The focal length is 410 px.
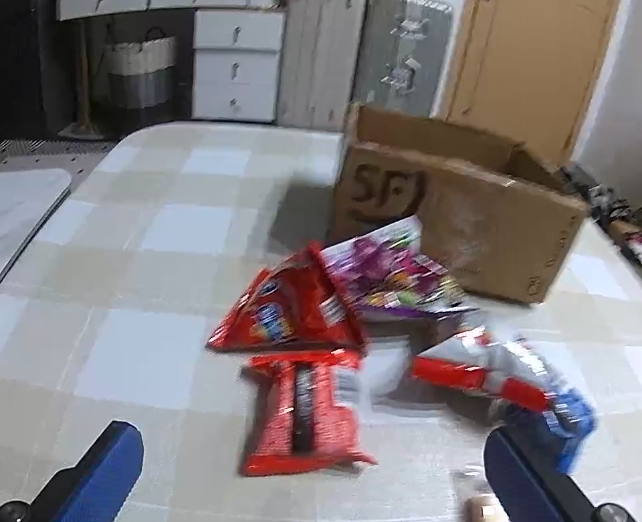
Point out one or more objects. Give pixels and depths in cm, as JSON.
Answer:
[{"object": "red packet", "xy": [301, 413], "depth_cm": 22.2}]

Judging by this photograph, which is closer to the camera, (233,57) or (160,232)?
(160,232)

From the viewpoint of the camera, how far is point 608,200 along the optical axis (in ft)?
6.65

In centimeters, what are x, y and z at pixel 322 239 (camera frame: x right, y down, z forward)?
(0.2, -2.2, 41.5)

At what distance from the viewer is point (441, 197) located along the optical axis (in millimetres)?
322

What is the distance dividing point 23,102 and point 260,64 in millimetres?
1325

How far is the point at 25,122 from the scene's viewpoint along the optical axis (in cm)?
175.5

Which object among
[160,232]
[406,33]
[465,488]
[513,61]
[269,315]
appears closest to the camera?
[465,488]

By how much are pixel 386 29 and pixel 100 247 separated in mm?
1768

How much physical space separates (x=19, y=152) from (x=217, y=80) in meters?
1.23

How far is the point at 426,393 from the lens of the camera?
271 mm

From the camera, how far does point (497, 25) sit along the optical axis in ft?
7.17

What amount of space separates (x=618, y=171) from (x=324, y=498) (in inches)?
121.01

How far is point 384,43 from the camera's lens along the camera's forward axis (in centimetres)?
172.0

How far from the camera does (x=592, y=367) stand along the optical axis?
31.2 cm

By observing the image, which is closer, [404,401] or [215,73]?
[404,401]

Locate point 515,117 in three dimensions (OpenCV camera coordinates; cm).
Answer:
(136.5, -105.6, 257.9)

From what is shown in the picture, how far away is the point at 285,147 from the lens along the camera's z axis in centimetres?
61.7
